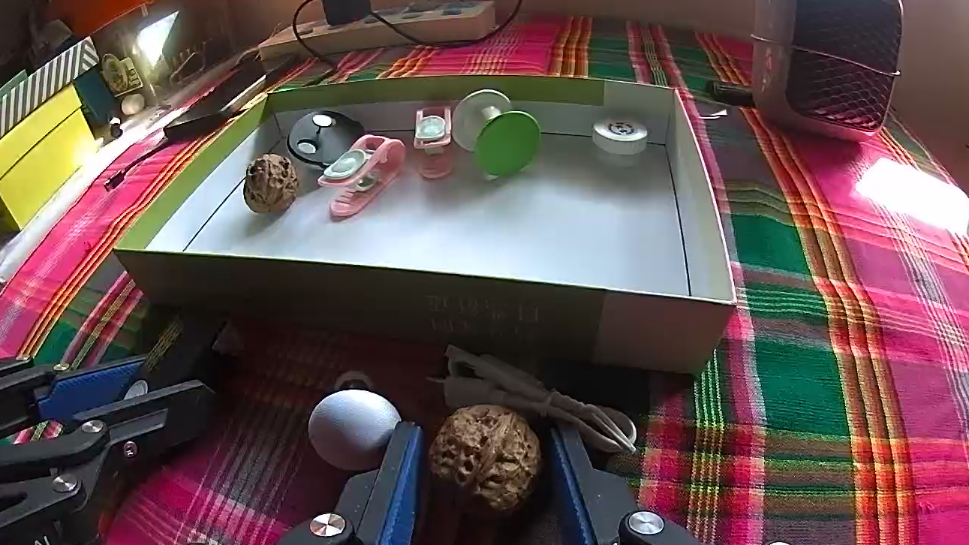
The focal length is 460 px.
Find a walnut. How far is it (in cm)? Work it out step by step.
Location: (485, 452)
Edge pixels: (448, 417), (527, 496)
Apparent span = sqrt((527 - 448)^2 + (496 - 417)^2) = 112 px
Physical span ≈ 2.8 cm
Depth = focal length * physical span / apparent span = 460 * 2.8 / 112 = 11.5 cm
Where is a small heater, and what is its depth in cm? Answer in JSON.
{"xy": [814, 45], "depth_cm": 18.8}
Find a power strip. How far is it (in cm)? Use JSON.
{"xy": [473, 18], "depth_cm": 35.9}
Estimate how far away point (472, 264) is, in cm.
17.9
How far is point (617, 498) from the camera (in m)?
0.086
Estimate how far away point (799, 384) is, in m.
0.131
